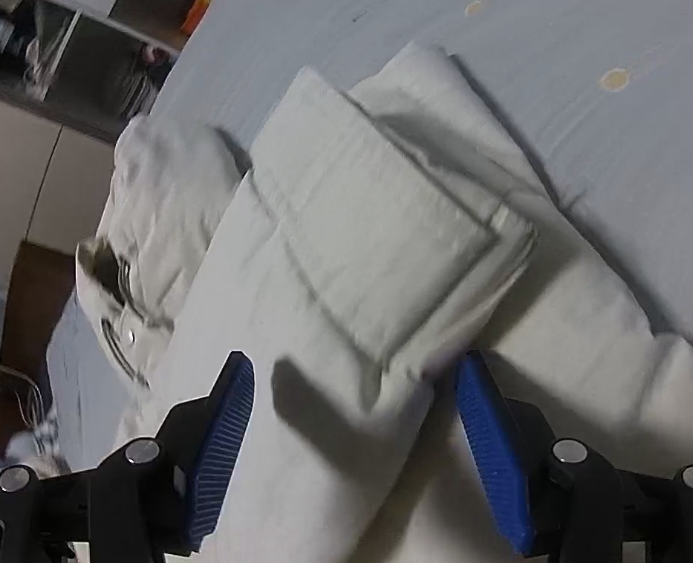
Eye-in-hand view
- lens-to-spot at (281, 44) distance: 0.423 meters
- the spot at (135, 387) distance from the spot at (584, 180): 0.432 meters
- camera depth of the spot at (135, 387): 0.421 meters
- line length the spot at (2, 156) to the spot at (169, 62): 0.762 meters
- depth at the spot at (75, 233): 1.632 meters
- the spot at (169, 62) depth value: 1.569 meters
